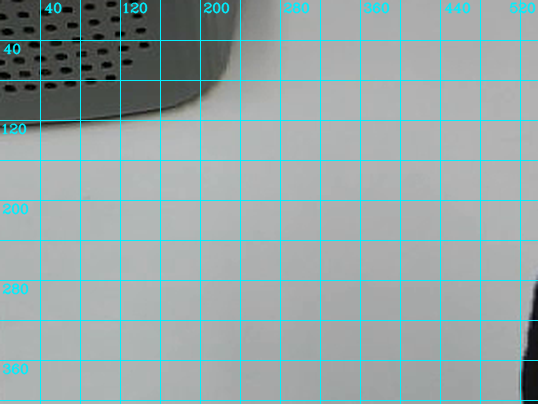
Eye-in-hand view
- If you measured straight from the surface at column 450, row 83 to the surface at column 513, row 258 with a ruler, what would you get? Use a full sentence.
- The segment joining the surface at column 450, row 83 and the surface at column 513, row 258 has a length of 4.3 inches.
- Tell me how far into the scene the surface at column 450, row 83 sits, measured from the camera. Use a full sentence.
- Along the camera's viewing axis, the surface at column 450, row 83 is 18.7 inches out.
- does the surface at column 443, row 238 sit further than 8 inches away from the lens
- Yes
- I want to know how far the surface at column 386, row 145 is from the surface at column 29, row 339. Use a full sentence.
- The real-world distance between the surface at column 386, row 145 and the surface at column 29, row 339 is approximately 7.8 inches.
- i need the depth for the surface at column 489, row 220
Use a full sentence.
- The photo places the surface at column 489, row 220 at a depth of 16.7 inches.
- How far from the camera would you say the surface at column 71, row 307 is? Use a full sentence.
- The distance between the lens and the surface at column 71, row 307 is 16.3 inches.
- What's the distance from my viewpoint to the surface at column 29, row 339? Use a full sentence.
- The surface at column 29, row 339 is at a depth of 16.0 inches.
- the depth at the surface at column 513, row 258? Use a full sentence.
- The estimated depth of the surface at column 513, row 258 from the camera is 16.3 inches.
